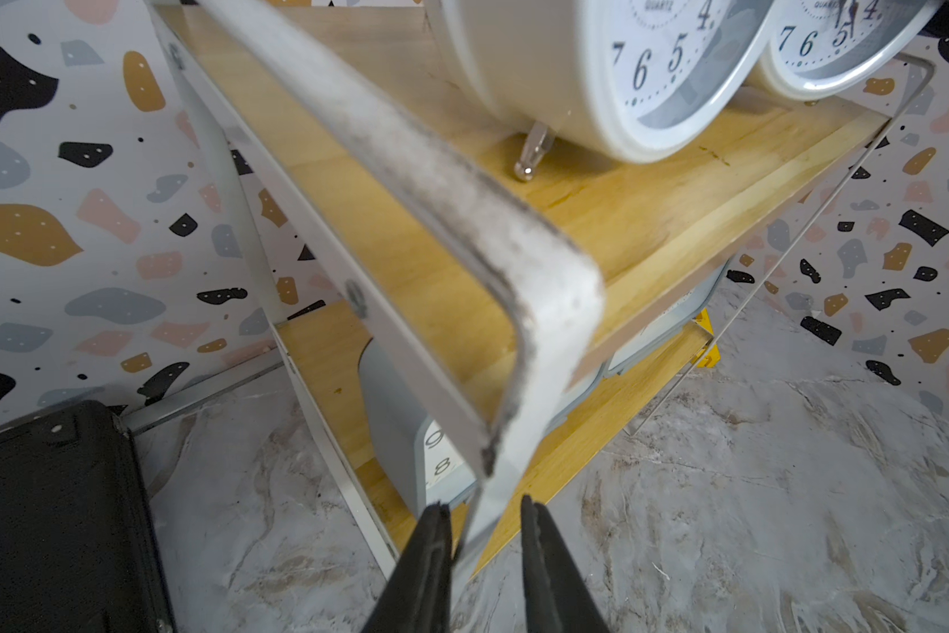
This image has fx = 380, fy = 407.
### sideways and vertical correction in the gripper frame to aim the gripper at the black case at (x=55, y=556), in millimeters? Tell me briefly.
You'd move 279 millimetres left and 156 millimetres down.

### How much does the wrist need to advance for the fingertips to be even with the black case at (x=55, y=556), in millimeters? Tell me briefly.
88 millimetres.

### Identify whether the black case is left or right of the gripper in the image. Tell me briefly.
My answer: left.

